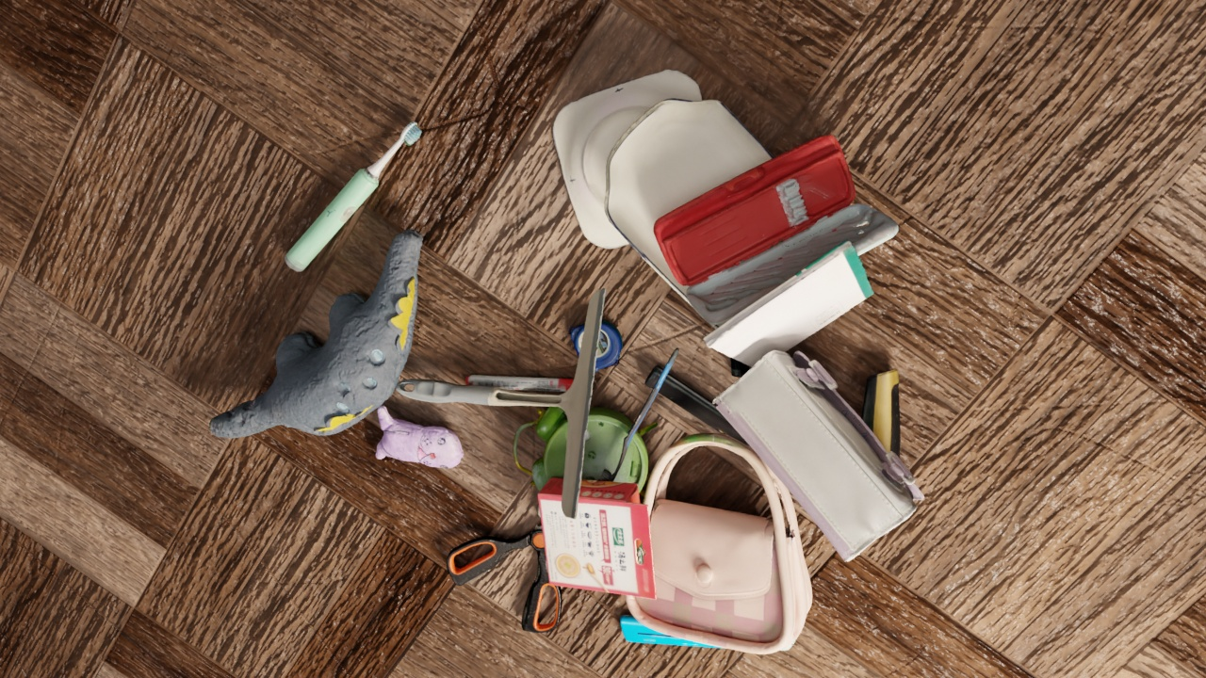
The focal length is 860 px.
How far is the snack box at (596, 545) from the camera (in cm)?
93.0
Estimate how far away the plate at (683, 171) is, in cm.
87.5
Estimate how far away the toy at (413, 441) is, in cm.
101.8
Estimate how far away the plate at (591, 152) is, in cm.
89.8
